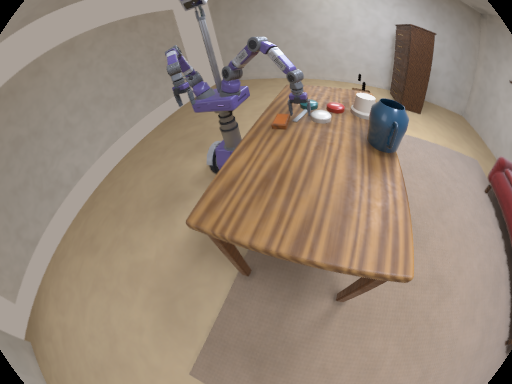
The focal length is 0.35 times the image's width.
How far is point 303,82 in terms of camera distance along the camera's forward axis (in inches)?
147.70

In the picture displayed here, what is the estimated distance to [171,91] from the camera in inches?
195.05

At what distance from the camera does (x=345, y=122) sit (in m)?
0.887

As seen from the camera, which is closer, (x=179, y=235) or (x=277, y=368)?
(x=277, y=368)

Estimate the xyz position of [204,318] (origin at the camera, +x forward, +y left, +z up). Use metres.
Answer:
(1.018, 0.360, -0.885)

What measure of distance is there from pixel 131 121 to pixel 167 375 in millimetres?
5442

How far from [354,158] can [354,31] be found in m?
4.326

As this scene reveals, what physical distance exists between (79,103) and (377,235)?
17.475 ft

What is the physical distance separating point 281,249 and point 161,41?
263.03 inches

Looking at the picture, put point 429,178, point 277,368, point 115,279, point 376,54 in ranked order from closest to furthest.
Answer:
point 277,368
point 115,279
point 429,178
point 376,54

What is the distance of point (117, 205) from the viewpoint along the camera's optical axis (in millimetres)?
1959

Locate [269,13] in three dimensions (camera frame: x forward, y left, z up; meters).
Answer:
(2.850, -0.326, 4.310)

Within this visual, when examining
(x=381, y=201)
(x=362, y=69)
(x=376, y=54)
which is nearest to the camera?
(x=381, y=201)

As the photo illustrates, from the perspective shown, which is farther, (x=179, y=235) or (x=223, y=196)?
(x=179, y=235)

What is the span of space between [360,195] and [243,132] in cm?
215.8

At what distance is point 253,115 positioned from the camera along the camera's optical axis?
2.799 metres

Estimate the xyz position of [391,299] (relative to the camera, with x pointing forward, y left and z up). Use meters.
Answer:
(0.839, -0.928, -0.737)

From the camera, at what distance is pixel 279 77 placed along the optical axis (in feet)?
13.867

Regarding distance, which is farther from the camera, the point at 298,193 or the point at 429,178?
the point at 429,178

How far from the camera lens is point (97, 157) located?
3263 millimetres

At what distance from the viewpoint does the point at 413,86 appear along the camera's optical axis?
202.3 centimetres

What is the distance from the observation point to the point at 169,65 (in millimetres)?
707

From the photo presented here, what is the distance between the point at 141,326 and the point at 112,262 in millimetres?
806
